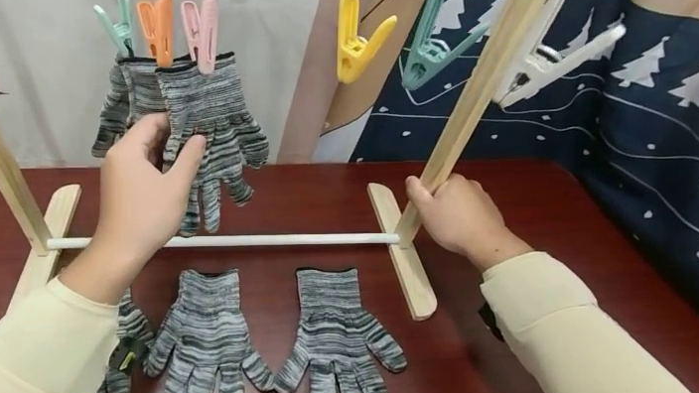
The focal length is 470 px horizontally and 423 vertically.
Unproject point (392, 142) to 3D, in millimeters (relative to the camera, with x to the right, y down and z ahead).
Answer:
(61, -88, 711)

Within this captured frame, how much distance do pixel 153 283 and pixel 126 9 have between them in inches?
12.38

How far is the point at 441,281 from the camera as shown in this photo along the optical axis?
57.8 cm

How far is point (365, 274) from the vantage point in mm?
576

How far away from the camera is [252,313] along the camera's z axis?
49.9 cm

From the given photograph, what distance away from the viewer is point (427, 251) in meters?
0.598

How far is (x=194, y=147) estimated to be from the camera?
0.365 metres

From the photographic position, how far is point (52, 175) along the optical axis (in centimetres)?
63.9

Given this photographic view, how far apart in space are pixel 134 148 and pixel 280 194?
0.327 meters

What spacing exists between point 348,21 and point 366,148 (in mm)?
426

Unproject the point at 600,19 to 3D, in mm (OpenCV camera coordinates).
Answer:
(294, -235, 617)

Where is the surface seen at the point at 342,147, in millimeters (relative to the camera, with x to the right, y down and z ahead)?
(-12, -80, 693)

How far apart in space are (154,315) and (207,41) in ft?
1.016

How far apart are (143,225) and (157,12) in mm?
186

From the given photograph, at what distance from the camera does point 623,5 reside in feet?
1.979

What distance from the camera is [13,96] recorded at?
19.11 inches

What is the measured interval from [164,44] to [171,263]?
294 millimetres

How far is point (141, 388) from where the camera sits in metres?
0.409
